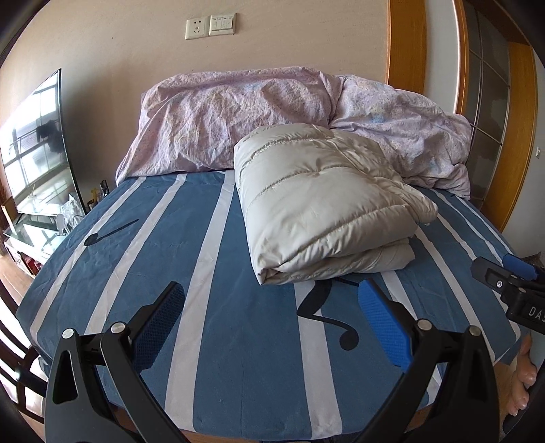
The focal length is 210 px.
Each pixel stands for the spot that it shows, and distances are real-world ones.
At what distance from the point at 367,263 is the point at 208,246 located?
221mm

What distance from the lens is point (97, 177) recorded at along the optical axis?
747 mm

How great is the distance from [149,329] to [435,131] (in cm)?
76.5

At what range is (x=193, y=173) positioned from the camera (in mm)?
505

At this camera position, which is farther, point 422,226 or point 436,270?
point 422,226

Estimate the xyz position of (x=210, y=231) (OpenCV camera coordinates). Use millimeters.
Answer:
(-100, 16, 331)

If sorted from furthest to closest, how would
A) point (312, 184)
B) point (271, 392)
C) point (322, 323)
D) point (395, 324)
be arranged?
point (312, 184) → point (322, 323) → point (271, 392) → point (395, 324)

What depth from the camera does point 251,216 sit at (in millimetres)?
250

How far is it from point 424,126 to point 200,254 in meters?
0.70

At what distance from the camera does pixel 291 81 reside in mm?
479

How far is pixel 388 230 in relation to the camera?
0.22 metres

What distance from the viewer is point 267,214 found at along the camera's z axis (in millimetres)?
234

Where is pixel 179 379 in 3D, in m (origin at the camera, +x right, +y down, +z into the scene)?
(-0.088, 0.150, 0.142)

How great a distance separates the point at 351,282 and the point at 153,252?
290 millimetres

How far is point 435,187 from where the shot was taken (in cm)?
56.8

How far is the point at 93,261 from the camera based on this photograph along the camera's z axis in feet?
0.80

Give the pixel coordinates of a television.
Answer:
[34,146]

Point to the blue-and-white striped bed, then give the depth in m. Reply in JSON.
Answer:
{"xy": [211, 258], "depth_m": 0.281}

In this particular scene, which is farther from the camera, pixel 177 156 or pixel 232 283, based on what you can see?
pixel 177 156
